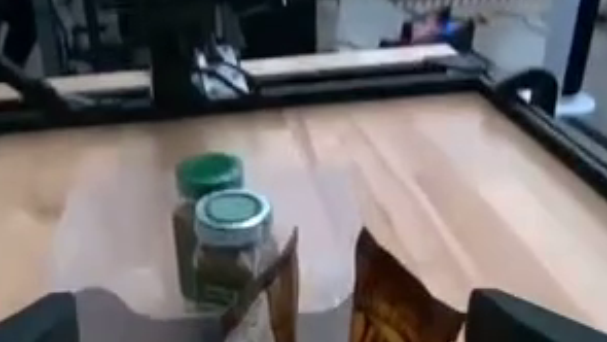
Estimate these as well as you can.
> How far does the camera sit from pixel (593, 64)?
381.3 centimetres.
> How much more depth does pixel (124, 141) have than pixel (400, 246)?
Approximately 19.1 centimetres.
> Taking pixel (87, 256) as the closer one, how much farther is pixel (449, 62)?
Around 39.5 centimetres deeper.
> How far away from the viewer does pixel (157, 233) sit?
Estimated at 54.6 centimetres.
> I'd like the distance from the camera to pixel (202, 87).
Roughly 81.7 centimetres.
